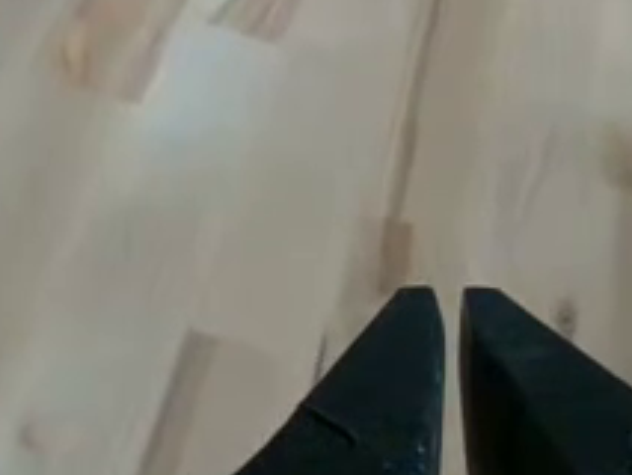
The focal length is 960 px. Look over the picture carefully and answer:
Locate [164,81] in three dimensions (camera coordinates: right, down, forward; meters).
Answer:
(-0.056, -0.059, 0.367)

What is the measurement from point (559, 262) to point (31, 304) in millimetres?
187

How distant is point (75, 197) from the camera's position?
33.6cm

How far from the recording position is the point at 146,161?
0.348 m

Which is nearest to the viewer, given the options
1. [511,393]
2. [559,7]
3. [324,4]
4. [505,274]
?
[511,393]

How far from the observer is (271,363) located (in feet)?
1.046

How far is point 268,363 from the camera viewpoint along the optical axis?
1.045ft

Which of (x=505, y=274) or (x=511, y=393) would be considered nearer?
(x=511, y=393)

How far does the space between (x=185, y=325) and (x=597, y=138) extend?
0.188m

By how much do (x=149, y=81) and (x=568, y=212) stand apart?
0.168 metres

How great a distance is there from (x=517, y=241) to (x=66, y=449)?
0.174 metres

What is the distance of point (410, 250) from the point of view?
35.0 cm

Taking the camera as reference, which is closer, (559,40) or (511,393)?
(511,393)

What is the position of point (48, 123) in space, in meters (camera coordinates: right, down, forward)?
(-0.094, -0.041, 0.348)

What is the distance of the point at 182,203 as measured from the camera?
0.342m

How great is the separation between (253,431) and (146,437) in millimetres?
32

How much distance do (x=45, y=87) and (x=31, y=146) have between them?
0.087 feet

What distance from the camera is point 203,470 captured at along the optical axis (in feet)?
0.979

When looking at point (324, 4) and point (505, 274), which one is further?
point (324, 4)

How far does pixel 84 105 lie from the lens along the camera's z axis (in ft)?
1.164

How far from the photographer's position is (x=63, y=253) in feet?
1.066

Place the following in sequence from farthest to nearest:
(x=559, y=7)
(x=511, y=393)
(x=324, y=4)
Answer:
(x=559, y=7) > (x=324, y=4) > (x=511, y=393)

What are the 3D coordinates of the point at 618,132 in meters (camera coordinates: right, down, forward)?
(0.127, -0.044, 0.396)
